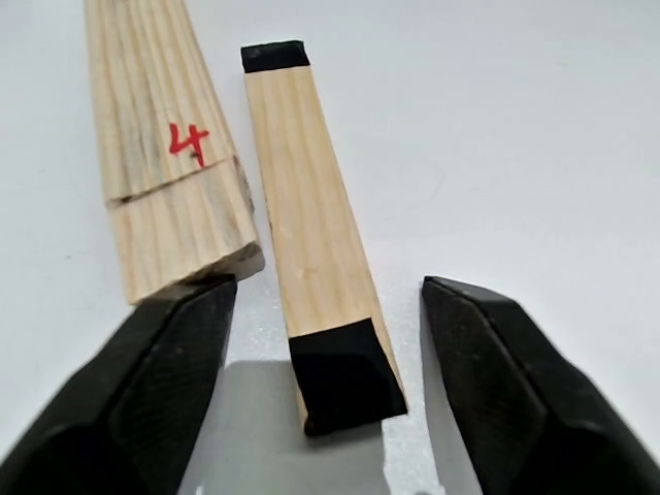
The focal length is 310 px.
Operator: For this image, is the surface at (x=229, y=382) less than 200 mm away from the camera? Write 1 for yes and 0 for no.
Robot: 1
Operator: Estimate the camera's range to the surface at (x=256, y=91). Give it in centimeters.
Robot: Roughly 11.9 cm.
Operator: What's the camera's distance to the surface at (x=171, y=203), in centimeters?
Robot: Roughly 9.4 cm.
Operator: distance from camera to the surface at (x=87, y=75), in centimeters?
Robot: Roughly 13.4 cm.
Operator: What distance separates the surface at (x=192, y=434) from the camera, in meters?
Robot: Roughly 0.073 m.
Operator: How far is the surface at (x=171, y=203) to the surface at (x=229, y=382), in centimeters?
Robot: Roughly 5.7 cm.
